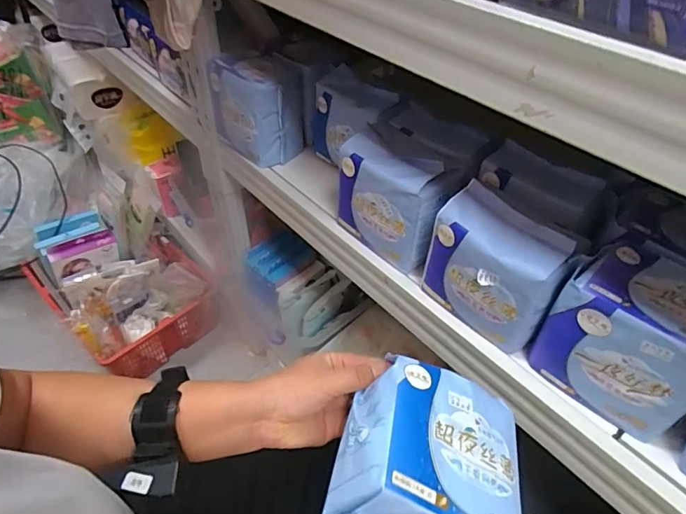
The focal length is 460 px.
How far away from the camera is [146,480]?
0.339 m

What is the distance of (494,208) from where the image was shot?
434mm

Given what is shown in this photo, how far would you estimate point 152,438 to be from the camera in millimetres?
365

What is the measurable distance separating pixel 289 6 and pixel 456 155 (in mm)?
234

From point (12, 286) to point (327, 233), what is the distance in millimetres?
1092

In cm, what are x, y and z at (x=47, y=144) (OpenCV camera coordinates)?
(-80.1, -30.4, 125.0)

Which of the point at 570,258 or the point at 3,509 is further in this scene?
the point at 570,258

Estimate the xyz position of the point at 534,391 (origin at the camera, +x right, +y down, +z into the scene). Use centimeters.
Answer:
(18.9, 13.4, 46.1)

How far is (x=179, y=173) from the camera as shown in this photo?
1203mm

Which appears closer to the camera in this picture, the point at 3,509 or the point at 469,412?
the point at 3,509

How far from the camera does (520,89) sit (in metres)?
0.315

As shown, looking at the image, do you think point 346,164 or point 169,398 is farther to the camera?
point 346,164

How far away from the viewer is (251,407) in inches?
14.71

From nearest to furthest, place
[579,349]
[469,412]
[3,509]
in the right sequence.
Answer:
[3,509] → [469,412] → [579,349]

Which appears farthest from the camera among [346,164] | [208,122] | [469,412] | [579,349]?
[208,122]

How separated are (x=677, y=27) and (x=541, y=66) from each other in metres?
0.070

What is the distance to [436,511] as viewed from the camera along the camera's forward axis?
29.0 cm

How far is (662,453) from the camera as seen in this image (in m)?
0.400

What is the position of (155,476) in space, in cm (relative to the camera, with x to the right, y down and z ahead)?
(-13.9, 16.3, 34.0)

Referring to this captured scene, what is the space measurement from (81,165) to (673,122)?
4.599 feet

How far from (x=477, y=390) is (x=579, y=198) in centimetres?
22.3

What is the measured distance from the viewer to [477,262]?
1.422ft

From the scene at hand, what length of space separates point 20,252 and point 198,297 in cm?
46.9
